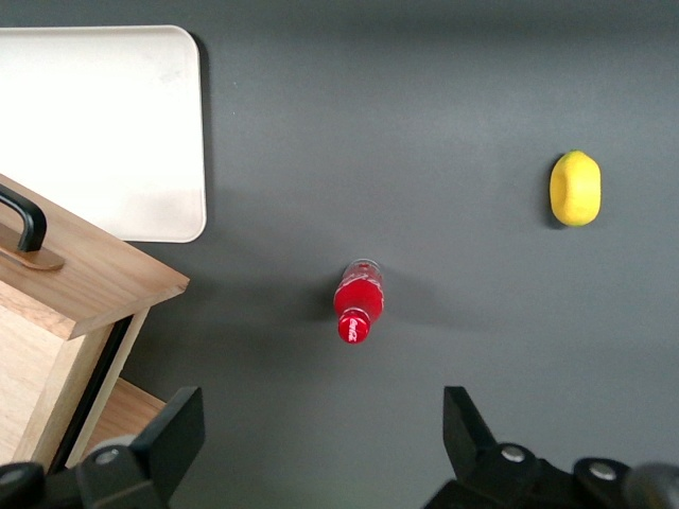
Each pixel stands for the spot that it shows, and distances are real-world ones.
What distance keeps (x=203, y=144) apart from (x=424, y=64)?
0.964 ft

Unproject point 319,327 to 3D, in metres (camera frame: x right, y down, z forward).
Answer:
(-0.034, 0.099, 0.558)

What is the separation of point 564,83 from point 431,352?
1.211 feet

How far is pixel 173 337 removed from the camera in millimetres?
584

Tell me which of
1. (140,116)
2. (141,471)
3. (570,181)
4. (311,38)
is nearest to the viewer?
(141,471)

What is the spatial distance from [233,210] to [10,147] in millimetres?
323

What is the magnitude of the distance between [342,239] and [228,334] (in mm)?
212

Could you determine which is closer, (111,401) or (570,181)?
(570,181)

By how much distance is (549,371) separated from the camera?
0.539 m

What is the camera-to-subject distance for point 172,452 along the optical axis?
116 mm

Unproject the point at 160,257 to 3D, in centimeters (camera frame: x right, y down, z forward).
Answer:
(-25.3, 0.3, 56.2)

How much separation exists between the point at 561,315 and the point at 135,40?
0.646 metres

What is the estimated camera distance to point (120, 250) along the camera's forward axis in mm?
367

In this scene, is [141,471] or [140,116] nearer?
[141,471]

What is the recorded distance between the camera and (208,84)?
0.513 meters

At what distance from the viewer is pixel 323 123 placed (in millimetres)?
508

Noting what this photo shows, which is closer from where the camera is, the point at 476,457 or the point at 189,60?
the point at 476,457

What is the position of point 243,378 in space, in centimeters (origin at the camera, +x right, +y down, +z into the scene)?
(-14.5, 17.7, 58.4)

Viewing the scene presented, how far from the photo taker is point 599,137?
0.481m

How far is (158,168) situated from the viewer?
537 mm

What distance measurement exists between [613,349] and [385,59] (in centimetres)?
46.8

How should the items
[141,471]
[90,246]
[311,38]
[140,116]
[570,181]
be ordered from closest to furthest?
1. [141,471]
2. [90,246]
3. [570,181]
4. [311,38]
5. [140,116]

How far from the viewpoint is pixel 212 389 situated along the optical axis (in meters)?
0.593
